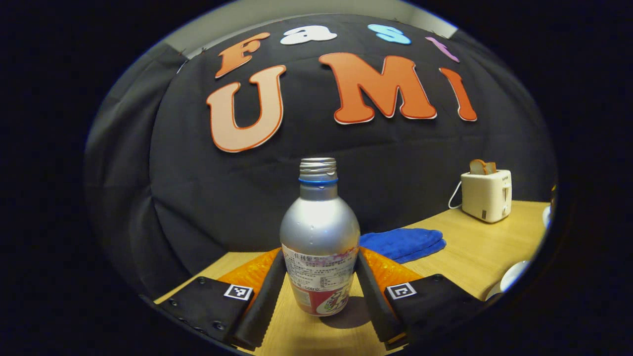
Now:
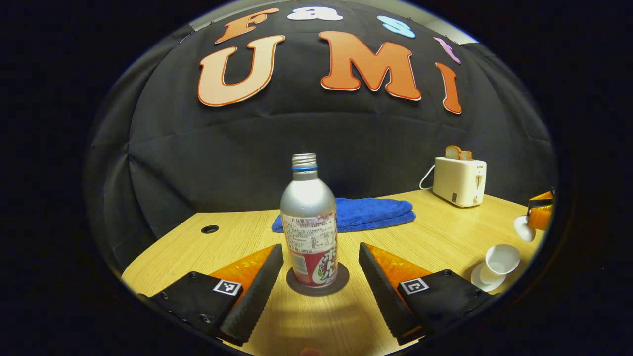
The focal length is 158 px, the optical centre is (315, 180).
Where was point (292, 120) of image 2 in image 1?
hidden
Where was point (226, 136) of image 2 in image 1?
[249, 182]
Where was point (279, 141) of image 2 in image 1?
hidden
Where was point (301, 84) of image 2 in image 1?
[314, 122]
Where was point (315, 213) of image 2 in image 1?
moved
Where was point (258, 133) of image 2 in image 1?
[282, 178]
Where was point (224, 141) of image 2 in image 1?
[248, 187]
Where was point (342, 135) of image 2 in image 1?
[366, 171]
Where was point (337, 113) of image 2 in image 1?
[357, 149]
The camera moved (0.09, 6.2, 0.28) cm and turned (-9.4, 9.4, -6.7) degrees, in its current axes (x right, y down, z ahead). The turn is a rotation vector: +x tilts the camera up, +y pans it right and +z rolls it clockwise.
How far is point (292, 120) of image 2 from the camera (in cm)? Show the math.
Match in image 1: hidden, so can't triangulate
Depth by eye ≈ 44.8 cm
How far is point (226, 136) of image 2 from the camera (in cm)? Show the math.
Match in image 1: (249, 182)
Lens distortion: too large to triangulate
Depth by eye ≈ 43.7 cm
